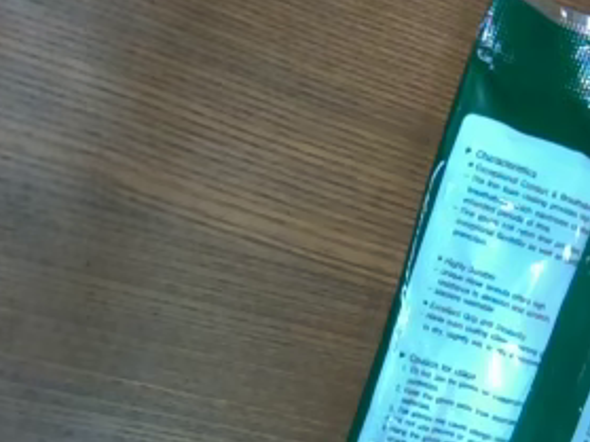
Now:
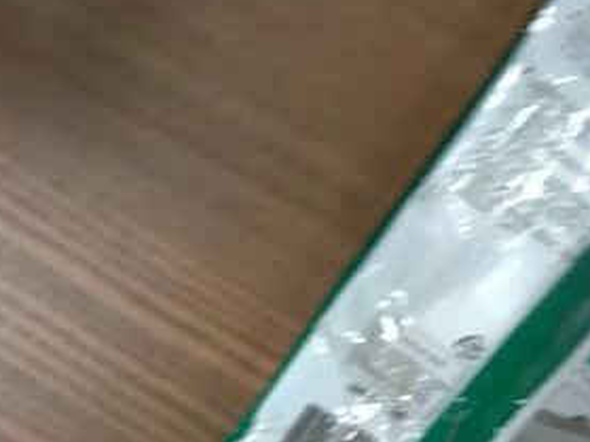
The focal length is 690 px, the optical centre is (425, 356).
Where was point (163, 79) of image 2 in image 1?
[116, 437]
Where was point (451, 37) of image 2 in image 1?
[338, 336]
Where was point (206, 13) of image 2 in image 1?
[139, 378]
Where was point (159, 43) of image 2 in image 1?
[106, 411]
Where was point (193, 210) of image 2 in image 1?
out of view
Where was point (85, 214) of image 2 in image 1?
out of view
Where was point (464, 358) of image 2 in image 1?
out of view
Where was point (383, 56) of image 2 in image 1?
[289, 366]
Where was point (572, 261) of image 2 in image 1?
out of view
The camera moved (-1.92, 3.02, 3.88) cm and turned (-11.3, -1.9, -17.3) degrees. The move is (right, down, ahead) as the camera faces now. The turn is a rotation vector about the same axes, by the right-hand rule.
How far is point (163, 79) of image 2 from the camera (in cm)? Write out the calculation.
Same point in image 1: (116, 437)
Lens distortion: small
Without the rotation = (116, 437) rotated by (11.3, 1.9, 17.3) degrees = (150, 211)
Shift in y = 211 - 79 = 132 px
Pixels from centre = 211 - 356 = -145 px
Depth = (focal length × move down - pixels from centre × move ahead) / shift = (690 × 3.02 - (-145) × 3.88) / 132 = (2083.8 - (-562.6)) / 132 = 2646.4 / 132 = 20.0 cm
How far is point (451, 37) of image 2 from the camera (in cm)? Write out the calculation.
Same point in image 1: (338, 336)
Lens distortion: small
Without the rotation = (338, 336) rotated by (11.3, 1.9, 17.3) degrees = (390, 177)
Shift in y = 177 - 37 = 140 px
Pixels from centre = 177 - 356 = -179 px
Depth = (focal length × move down - pixels from centre × move ahead) / shift = (690 × 3.02 - (-179) × 3.88) / 140 = (2083.8 - (-694.52)) / 140 = 2778.32 / 140 = 19.8 cm
